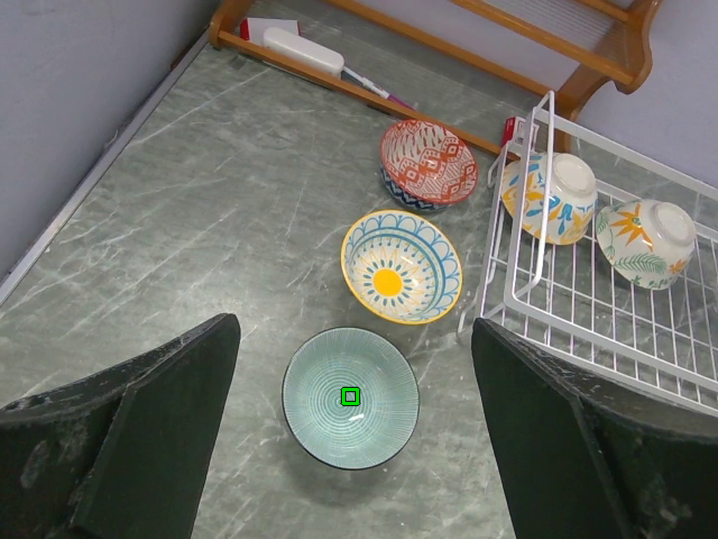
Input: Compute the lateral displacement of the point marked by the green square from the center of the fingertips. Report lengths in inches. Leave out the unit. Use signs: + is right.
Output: -0.4
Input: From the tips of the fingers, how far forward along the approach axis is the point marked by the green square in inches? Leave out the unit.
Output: 3.4
